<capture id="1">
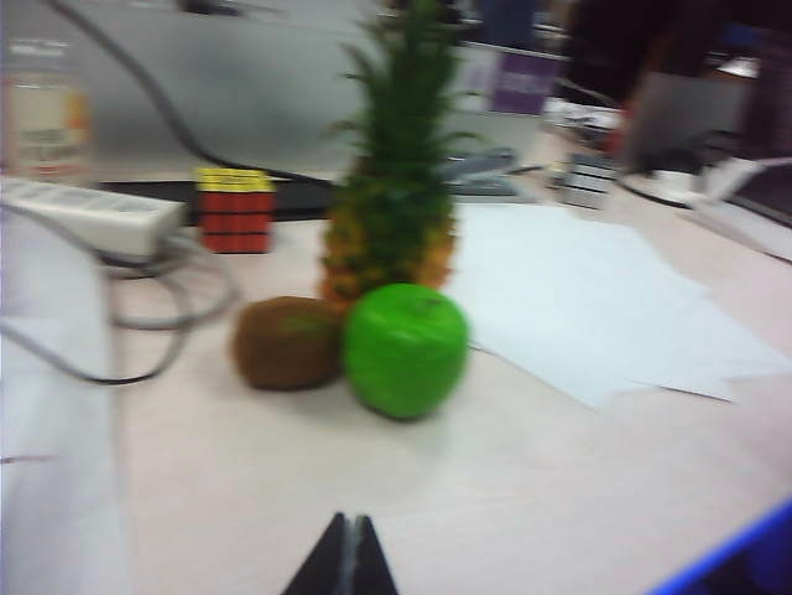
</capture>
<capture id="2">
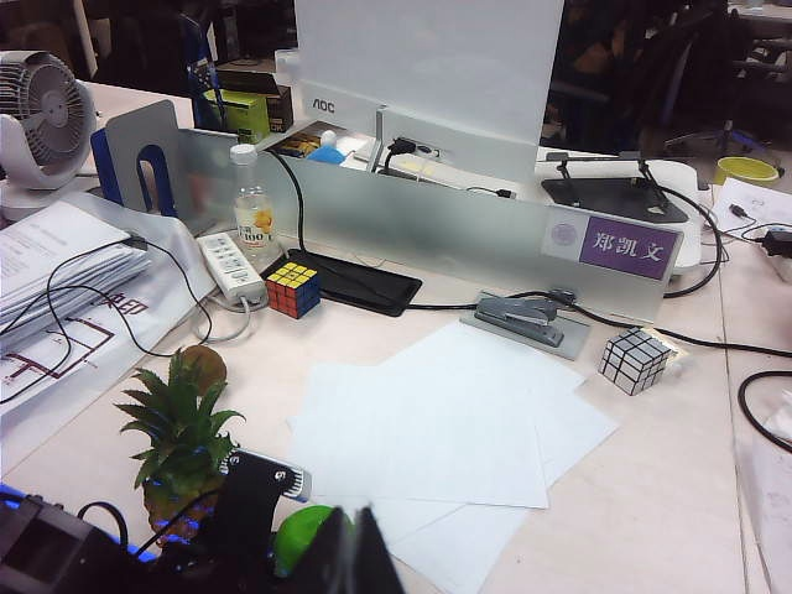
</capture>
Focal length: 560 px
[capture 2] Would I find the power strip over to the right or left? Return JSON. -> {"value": "left"}
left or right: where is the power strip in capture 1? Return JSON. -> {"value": "left"}
